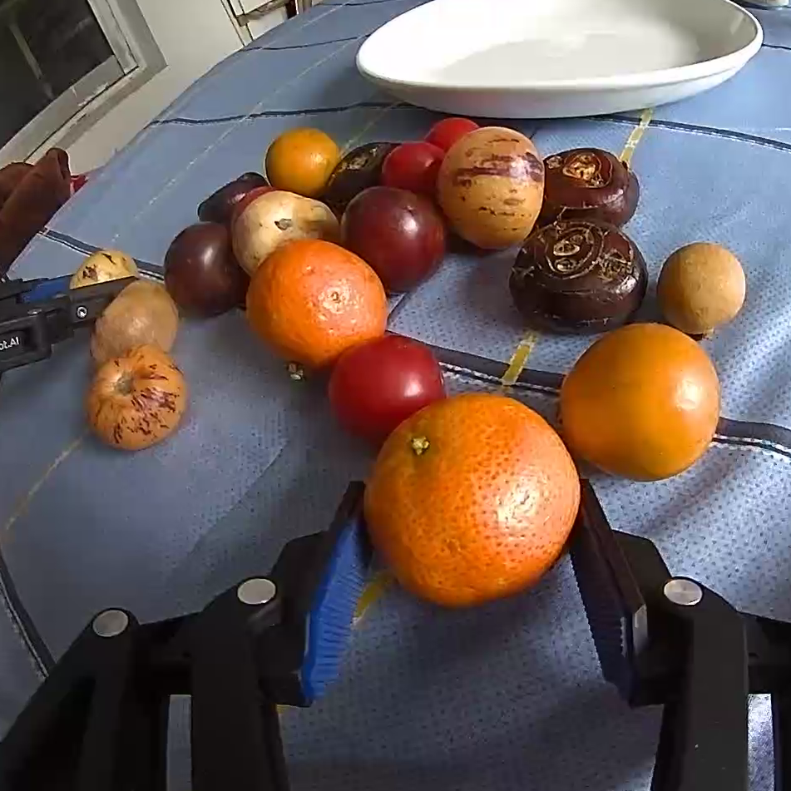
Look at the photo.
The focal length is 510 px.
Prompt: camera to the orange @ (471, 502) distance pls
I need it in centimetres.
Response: 9.1 cm

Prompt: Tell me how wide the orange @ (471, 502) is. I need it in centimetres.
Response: 4.3 cm

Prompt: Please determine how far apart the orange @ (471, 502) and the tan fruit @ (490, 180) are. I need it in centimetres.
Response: 10.9 cm

